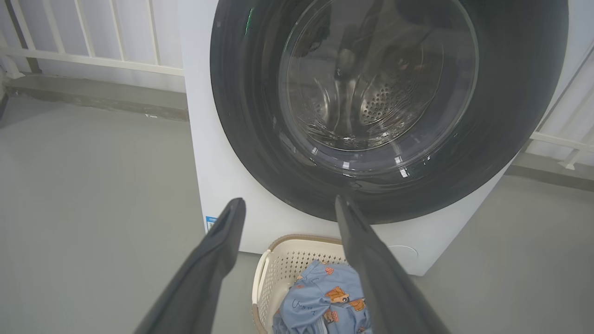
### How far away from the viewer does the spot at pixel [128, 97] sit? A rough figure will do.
118 cm

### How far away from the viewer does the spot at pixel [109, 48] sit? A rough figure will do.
110 cm

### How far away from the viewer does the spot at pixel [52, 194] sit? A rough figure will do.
67 cm

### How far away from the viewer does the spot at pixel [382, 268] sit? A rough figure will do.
8 cm

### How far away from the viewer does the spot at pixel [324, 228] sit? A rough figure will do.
52 cm

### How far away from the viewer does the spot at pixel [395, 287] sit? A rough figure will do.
7 cm

